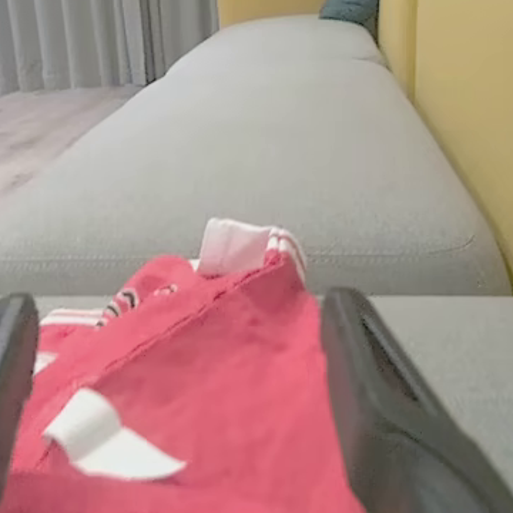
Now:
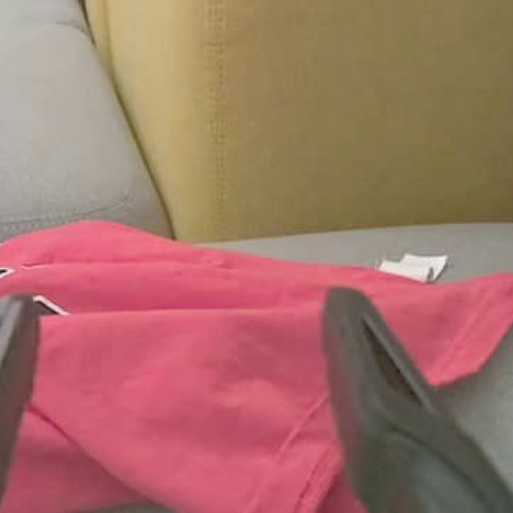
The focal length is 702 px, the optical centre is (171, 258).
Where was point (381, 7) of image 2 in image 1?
out of view
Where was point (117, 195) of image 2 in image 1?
[461, 238]
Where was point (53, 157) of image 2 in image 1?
[392, 194]
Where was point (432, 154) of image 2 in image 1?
out of view
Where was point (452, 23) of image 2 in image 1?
out of view
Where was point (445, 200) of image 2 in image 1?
out of view
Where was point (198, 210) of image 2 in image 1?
out of view
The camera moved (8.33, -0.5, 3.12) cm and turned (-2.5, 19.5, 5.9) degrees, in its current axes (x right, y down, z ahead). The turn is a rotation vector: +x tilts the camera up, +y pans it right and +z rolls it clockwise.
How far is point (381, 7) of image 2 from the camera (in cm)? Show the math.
In image 1: out of view, so can't triangulate
Depth by eye: about 51.8 cm
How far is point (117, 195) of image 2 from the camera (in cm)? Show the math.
In image 1: (461, 238)
Lens distortion: small
With the camera's turn undone = (461, 238) rotated by (2.5, -19.5, -5.9) degrees = (203, 194)
Parallax in x = 203 - 117 = 86 px
Pixels from centre = 203 - 171 = 32 px
Depth = (focal length * move right - pixels from centre * move ahead) / parallax = (702 * 8.33 - 32 * 3.12) / 86 = (5847.66 - 99.84) / 86 = 5747.82 / 86 = 66.8 cm
